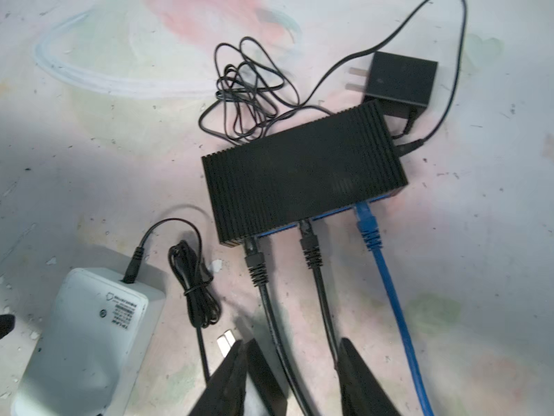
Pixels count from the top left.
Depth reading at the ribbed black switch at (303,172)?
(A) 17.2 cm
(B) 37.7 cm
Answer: (A)
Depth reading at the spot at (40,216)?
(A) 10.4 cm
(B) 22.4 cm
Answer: (B)
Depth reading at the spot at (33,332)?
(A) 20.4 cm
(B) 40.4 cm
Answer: (A)
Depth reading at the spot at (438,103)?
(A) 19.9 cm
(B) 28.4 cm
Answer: (A)
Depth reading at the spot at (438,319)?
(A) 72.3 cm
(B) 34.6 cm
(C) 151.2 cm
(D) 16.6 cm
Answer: (D)
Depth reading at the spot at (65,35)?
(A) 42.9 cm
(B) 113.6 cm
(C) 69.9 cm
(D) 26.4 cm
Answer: (D)
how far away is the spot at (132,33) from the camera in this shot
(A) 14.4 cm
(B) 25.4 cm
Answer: (B)
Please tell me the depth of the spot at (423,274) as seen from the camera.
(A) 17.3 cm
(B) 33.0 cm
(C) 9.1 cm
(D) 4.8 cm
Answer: (A)
